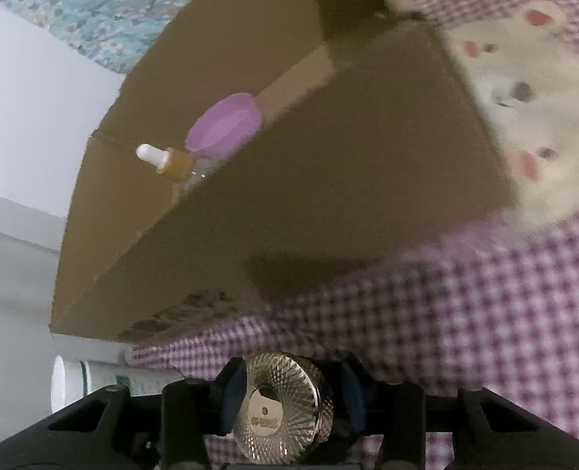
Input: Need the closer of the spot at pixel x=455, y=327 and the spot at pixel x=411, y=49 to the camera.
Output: spot at pixel x=411, y=49
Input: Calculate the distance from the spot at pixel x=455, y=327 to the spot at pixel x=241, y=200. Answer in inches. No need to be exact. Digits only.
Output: 4
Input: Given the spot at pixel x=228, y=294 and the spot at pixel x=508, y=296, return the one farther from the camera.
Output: spot at pixel x=228, y=294
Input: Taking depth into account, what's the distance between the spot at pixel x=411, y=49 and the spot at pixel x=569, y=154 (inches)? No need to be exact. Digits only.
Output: 4
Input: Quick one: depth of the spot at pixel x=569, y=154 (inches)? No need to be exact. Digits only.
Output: 5
